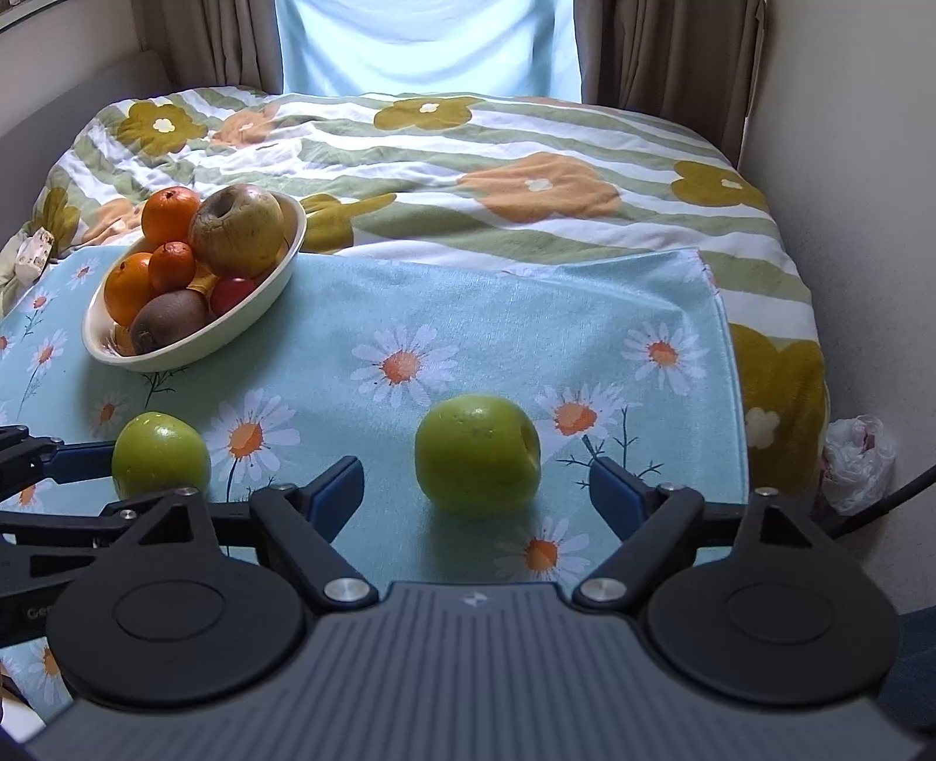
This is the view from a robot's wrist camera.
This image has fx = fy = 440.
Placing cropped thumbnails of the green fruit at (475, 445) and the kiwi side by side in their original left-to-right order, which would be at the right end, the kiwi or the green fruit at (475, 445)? the green fruit
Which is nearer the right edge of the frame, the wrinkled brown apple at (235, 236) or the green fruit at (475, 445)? the green fruit
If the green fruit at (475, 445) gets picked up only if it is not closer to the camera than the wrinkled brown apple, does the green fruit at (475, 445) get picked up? no
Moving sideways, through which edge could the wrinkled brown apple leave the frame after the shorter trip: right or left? left
